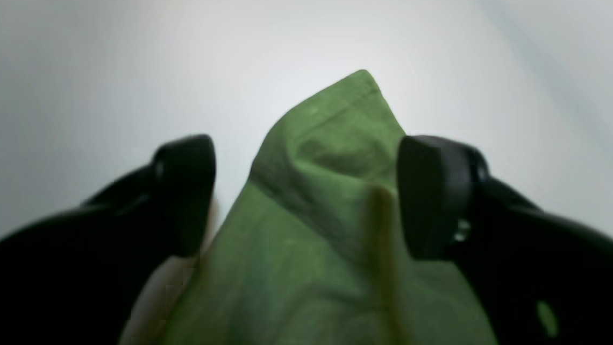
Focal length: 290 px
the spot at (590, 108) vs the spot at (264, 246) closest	The spot at (264, 246)
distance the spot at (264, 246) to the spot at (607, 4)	29.3 centimetres
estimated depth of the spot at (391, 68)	19.2 centimetres
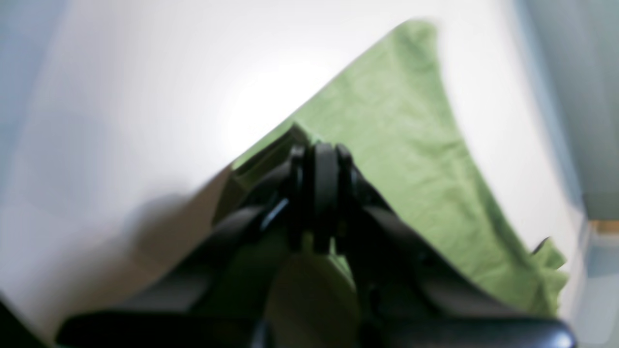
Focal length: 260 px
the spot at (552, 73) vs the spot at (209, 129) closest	The spot at (209, 129)
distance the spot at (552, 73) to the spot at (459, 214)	43.4 centimetres
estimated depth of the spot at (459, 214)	32.8 centimetres
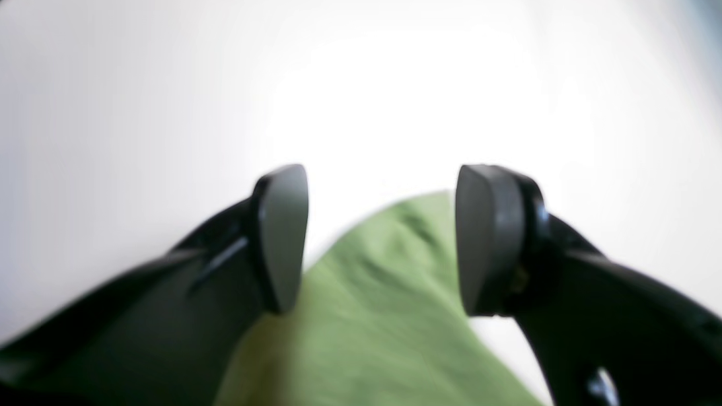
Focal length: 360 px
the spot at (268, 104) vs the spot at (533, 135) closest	The spot at (268, 104)
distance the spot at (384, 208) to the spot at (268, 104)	10.5 centimetres
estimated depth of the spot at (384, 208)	25.4 centimetres
